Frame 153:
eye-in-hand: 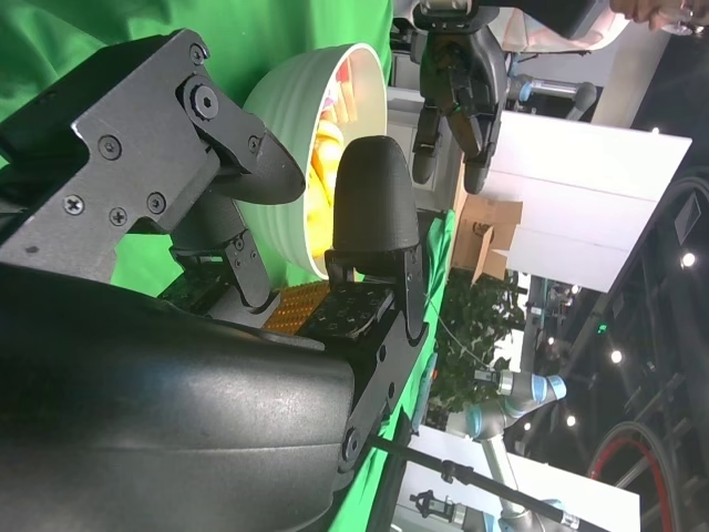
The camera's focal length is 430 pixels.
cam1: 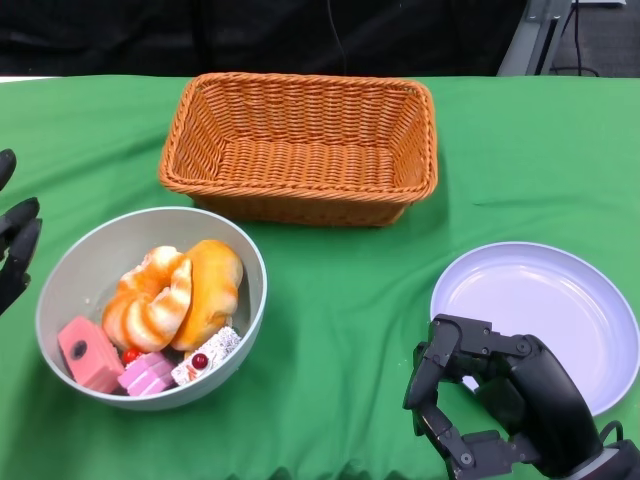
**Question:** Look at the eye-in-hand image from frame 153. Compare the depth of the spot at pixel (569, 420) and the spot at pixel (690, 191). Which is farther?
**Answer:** The spot at pixel (569, 420)

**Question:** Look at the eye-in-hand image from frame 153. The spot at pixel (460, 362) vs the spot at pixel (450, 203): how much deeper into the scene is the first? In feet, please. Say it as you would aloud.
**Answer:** Six feet

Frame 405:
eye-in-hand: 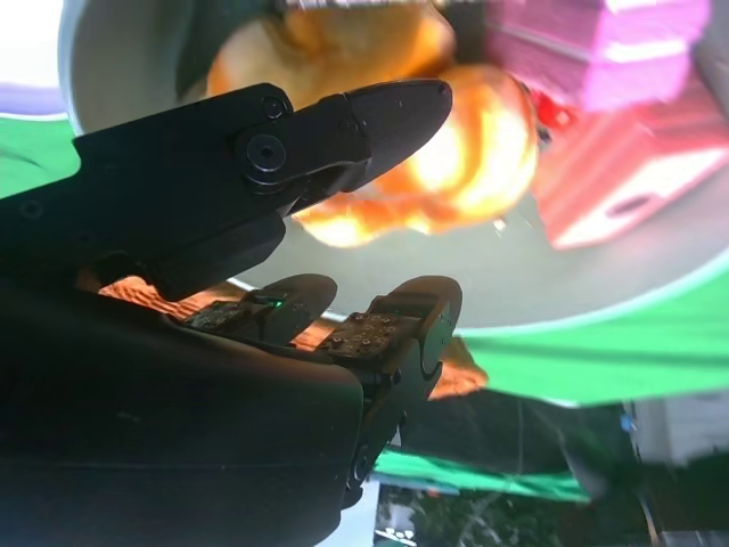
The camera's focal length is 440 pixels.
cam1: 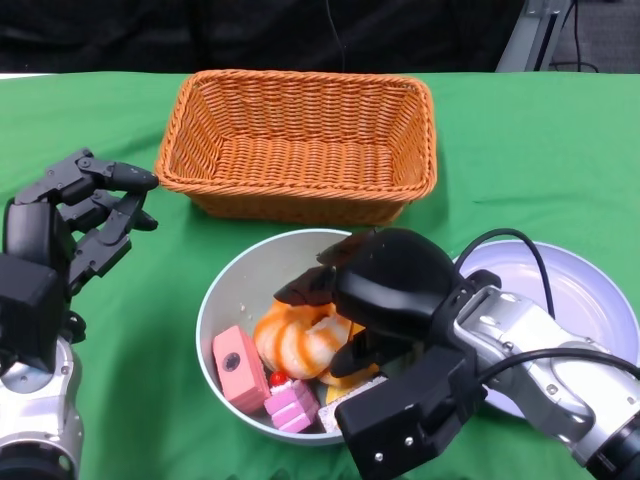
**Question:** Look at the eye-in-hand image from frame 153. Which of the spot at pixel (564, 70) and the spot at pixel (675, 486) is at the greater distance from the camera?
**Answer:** The spot at pixel (564, 70)

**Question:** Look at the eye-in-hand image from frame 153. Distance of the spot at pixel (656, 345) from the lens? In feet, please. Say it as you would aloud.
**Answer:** Fourteen feet

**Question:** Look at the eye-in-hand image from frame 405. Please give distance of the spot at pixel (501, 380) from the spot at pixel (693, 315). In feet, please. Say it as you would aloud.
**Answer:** One foot

